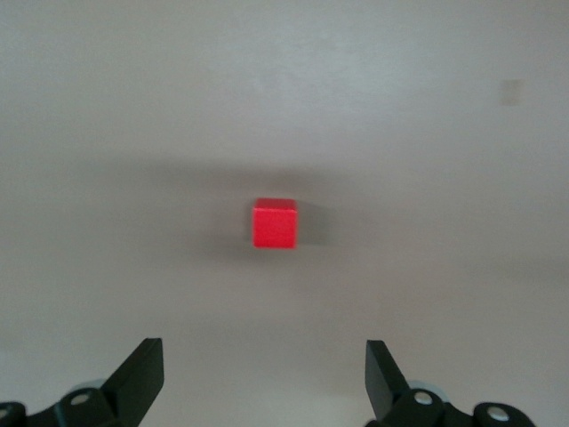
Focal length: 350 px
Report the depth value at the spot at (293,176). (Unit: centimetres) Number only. 42.3
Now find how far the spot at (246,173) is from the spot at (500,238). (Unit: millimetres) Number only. 344
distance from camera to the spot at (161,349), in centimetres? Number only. 15.7
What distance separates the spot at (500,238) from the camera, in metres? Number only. 0.452
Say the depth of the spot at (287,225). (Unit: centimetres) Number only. 38.9
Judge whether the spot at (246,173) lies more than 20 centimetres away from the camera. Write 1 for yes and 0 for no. 1
